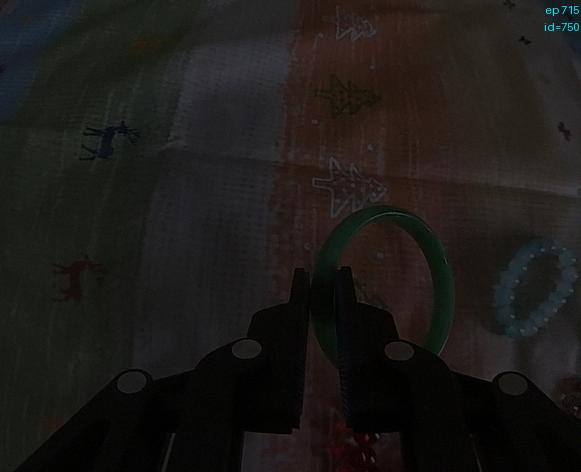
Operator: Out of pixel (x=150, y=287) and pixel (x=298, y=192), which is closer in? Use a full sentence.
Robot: Out of pixel (x=150, y=287) and pixel (x=298, y=192), closest to the camera is pixel (x=150, y=287).
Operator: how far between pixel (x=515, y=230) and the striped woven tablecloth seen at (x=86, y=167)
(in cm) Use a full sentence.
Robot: Pixel (x=515, y=230) and the striped woven tablecloth seen at (x=86, y=167) sit about 26.6cm from each other.
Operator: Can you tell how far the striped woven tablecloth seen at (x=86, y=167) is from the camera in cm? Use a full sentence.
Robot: The distance from the camera to the striped woven tablecloth seen at (x=86, y=167) is 18.6cm.
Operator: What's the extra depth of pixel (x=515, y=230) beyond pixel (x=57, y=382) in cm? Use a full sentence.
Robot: Subtracting the depth of pixel (x=57, y=382) from that of pixel (x=515, y=230) gives 5.8cm.
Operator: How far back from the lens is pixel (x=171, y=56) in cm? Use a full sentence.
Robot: Relative to the camera, pixel (x=171, y=56) sits at a depth of 21.5cm.
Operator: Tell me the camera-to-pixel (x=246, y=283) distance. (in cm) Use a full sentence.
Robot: The distance between the lens and pixel (x=246, y=283) is 18.0cm.
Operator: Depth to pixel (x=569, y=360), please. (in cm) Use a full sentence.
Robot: Pixel (x=569, y=360) sits 18.2cm from the camera.
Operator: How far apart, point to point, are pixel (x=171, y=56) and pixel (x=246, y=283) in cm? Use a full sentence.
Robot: Measured point to point, pixel (x=171, y=56) and pixel (x=246, y=283) are 15.6cm apart.
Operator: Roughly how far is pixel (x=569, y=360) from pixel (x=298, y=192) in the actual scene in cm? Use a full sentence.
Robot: The distance separating pixel (x=569, y=360) and pixel (x=298, y=192) is roughly 20.9cm.
